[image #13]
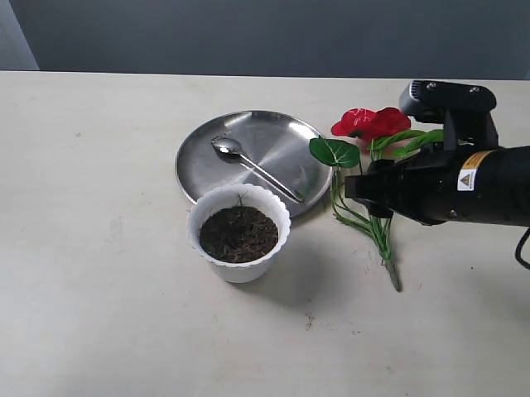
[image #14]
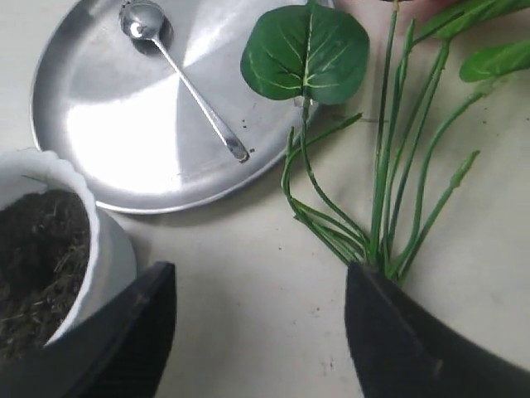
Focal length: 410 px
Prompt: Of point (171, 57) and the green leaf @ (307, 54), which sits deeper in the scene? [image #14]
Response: Given point (171, 57) and the green leaf @ (307, 54), the farther one from the lens is point (171, 57).

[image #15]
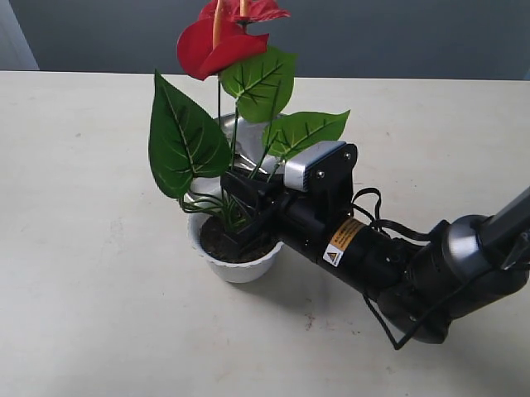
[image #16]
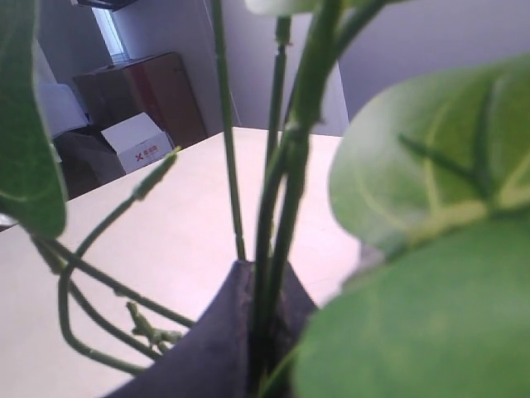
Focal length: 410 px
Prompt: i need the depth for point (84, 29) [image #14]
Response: The distance between the lens and point (84, 29) is 15 inches.

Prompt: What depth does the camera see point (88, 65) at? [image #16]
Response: From where the picture was taken, point (88, 65) is about 81 inches away.

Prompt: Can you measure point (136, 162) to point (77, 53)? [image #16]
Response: distance from point (136, 162) to point (77, 53) is roughly 31 inches

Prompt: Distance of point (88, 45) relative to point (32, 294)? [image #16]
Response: The distance separating point (32, 294) and point (88, 45) is roughly 75 inches.

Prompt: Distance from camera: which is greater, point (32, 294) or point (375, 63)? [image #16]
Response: Of the pair point (32, 294) and point (375, 63), the one farther out is point (375, 63).

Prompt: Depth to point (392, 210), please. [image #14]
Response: Relative to the camera, point (392, 210) sits at a depth of 10 inches.

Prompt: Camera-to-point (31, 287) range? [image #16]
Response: Point (31, 287) lies at roughly 18 inches from the camera.

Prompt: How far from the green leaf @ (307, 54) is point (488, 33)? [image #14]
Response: From point (488, 33) to the green leaf @ (307, 54) it is 5 inches.

